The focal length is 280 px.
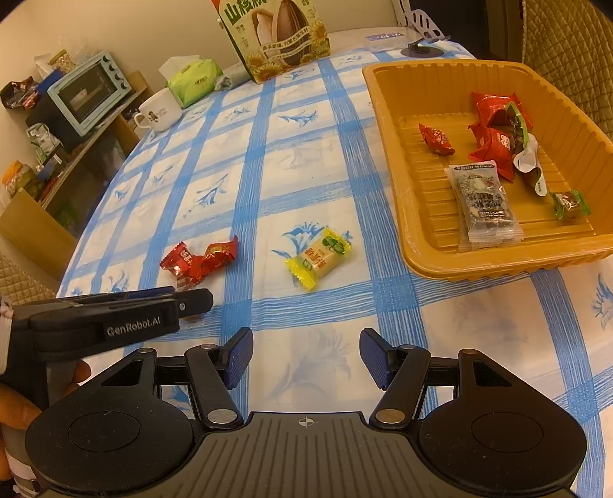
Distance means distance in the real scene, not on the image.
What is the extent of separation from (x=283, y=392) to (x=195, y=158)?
1.213 ft

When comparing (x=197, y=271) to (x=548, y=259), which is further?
(x=197, y=271)

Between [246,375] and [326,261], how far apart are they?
3.95 inches

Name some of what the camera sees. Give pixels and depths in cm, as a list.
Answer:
- sunflower-seed bag (279, 34): 44.1 cm
- orange tray (498, 268): 10.9 cm
- small oven (88, 91): 83.6 cm

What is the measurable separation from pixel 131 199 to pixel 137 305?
0.372 metres

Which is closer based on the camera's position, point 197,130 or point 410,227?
point 410,227

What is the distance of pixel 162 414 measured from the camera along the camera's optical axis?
0.174ft

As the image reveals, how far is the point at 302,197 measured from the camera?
0.879 ft

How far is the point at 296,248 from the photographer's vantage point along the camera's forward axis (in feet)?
0.775

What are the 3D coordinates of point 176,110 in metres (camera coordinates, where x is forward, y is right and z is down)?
(0.542, -0.296, -0.354)

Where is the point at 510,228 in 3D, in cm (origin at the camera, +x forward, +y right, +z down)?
(16.0, 14.1, -2.5)

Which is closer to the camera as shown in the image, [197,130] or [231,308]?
[231,308]

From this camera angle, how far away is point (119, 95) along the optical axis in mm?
991

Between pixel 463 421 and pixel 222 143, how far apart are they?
440mm

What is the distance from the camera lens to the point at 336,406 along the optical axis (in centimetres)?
16.0

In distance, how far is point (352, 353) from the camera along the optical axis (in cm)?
17.6

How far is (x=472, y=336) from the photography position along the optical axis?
0.155 m

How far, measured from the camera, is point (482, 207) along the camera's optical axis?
0.572 feet
